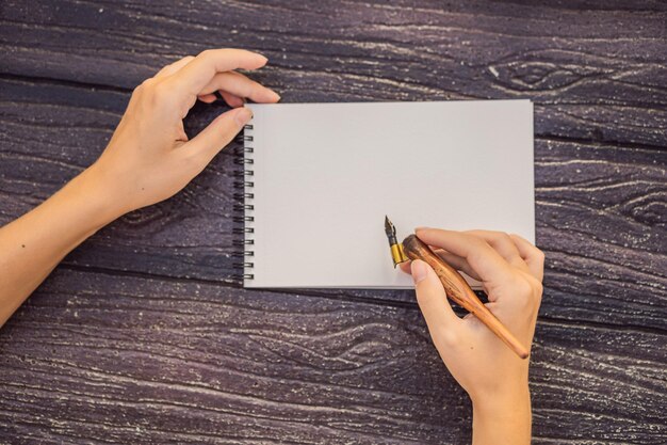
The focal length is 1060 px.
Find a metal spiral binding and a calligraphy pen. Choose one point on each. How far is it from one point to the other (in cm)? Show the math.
Metal spiral binding: pixel (244, 204), depth ≈ 92.5 cm
Calligraphy pen: pixel (450, 284), depth ≈ 85.9 cm
Offset across the image ≈ 18.5 cm
Depth offset = 92.5 - 85.9 = 6.6 cm
Straight-line distance = √(offset across the image² + depth offset²) = √(18.5² + 6.6²) = 19.6 cm
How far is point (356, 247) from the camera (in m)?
0.918
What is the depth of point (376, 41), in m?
0.926
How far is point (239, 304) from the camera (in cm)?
92.9
